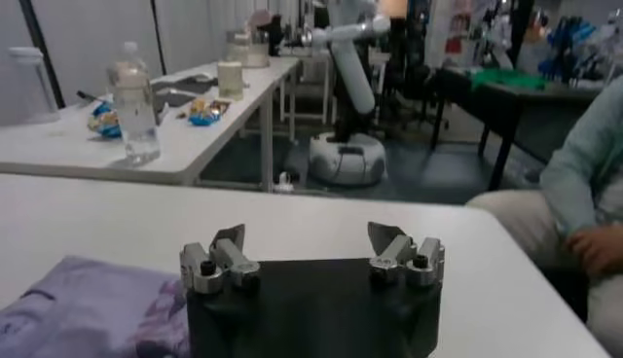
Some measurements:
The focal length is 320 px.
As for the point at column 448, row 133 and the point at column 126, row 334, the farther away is the point at column 448, row 133.
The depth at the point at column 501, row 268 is 0.44 m.
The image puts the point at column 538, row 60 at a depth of 7.69 m.
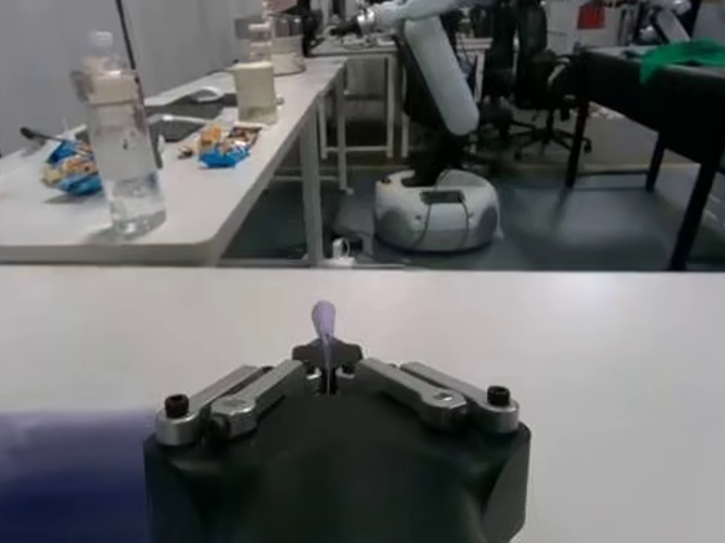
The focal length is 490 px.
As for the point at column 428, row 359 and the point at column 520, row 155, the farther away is the point at column 520, row 155.
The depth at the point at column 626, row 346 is 0.40 m.
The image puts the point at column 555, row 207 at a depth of 2.74 m.
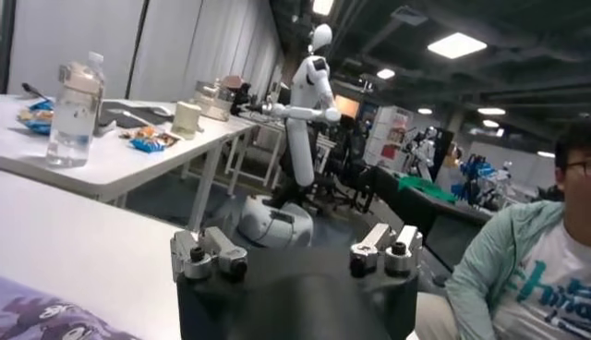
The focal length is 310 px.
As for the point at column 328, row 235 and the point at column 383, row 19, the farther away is the point at column 383, row 19.
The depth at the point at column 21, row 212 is 0.43 m.
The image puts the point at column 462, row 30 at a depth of 5.05 m.
